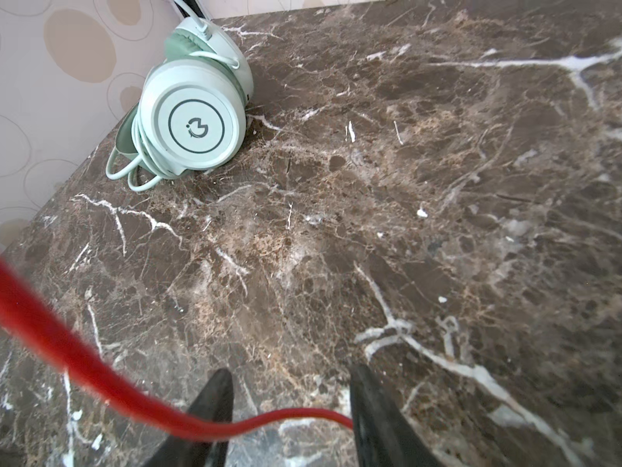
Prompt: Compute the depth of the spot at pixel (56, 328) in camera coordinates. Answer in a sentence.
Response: The spot at pixel (56, 328) has a depth from the camera of 32 millimeters.

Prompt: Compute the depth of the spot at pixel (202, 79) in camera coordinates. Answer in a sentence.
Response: The spot at pixel (202, 79) has a depth from the camera of 226 millimeters.

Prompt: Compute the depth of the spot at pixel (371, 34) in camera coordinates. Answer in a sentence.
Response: The spot at pixel (371, 34) has a depth from the camera of 304 millimeters.

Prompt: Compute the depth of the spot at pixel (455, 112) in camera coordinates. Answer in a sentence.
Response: The spot at pixel (455, 112) has a depth from the camera of 217 millimeters.

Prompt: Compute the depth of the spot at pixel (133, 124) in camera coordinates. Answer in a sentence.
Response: The spot at pixel (133, 124) has a depth from the camera of 247 millimeters.

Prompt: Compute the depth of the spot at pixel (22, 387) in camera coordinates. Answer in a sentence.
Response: The spot at pixel (22, 387) has a depth from the camera of 252 millimeters.

